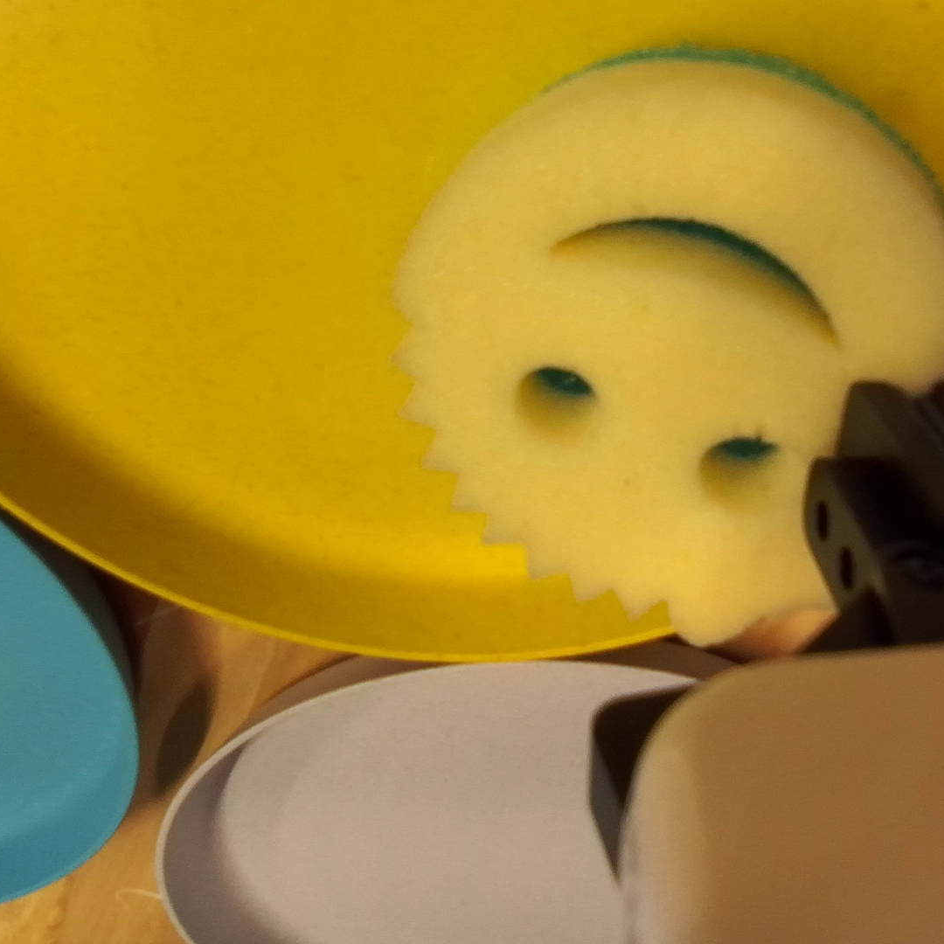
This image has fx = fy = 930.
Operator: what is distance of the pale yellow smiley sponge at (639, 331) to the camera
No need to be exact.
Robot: 156 mm
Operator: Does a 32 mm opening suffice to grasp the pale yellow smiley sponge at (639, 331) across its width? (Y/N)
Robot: N
